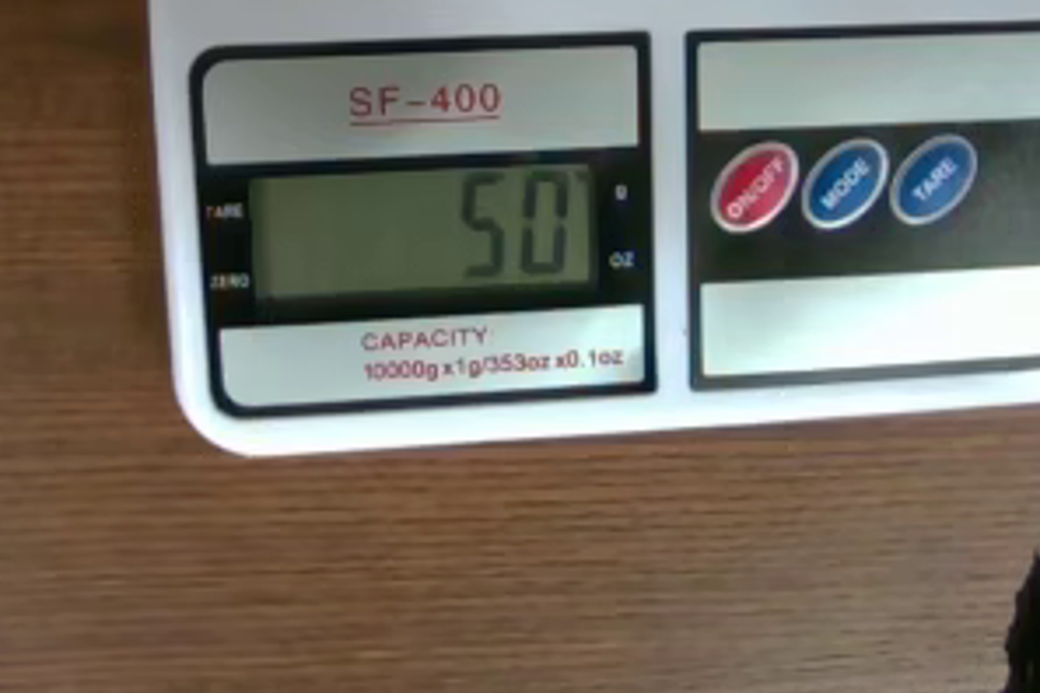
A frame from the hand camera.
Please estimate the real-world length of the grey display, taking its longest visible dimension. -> approx. 5.0 centimeters
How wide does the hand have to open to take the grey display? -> approx. 1.8 centimeters
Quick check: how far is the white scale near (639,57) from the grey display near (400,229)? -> approx. 4.4 centimeters
